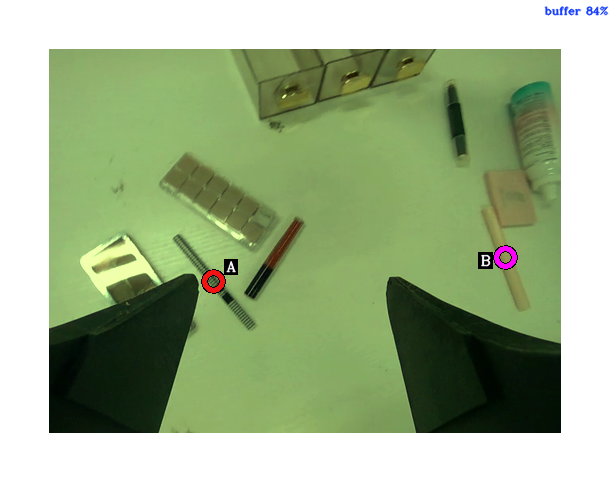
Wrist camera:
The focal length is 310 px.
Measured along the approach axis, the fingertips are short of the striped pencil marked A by 10.1 centimetres.
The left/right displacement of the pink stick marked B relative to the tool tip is 25.3 centimetres to the right.
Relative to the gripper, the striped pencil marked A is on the left.
